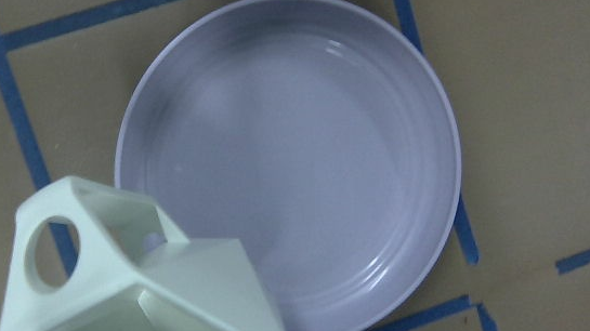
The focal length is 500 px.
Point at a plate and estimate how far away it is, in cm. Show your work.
Pixel: (290, 129)
Edges: (176, 38), (435, 260)
Apparent span = sqrt((435 - 176)**2 + (260 - 38)**2) = 341 px
Physical span ~ 20.2 cm
Depth = focal length * physical span / apparent span = 500 * 20.2 / 341 = 29.6 cm
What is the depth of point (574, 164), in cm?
34.7
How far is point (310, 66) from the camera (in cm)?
31.3
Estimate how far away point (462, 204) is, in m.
0.338
